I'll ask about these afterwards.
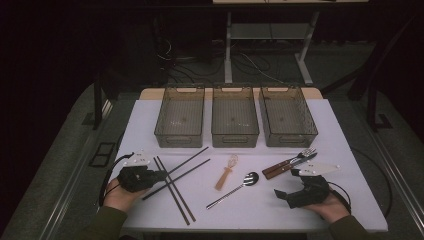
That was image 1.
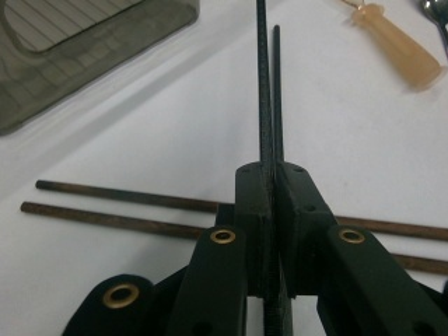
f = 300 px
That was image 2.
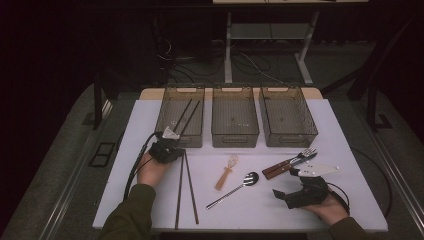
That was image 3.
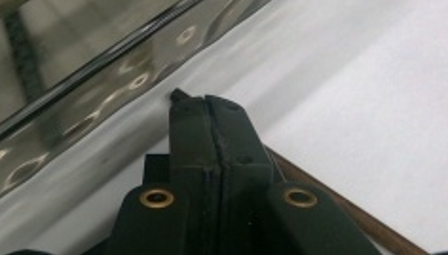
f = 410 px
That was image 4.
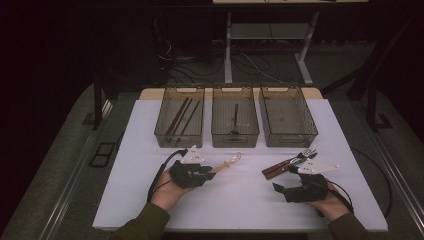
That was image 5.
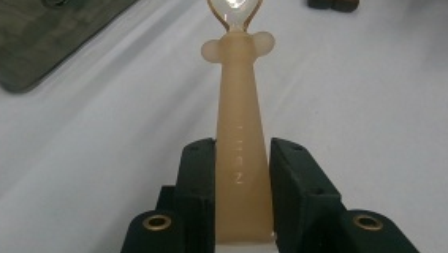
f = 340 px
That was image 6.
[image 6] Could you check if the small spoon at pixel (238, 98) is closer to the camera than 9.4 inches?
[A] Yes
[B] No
A
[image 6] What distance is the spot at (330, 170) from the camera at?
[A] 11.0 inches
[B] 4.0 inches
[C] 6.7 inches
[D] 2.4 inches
C
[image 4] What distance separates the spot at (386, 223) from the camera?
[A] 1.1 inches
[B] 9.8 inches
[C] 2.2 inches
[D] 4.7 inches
D
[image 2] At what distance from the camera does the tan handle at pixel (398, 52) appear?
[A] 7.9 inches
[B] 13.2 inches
A
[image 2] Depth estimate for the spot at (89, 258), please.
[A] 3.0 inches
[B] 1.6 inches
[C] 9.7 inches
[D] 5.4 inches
D
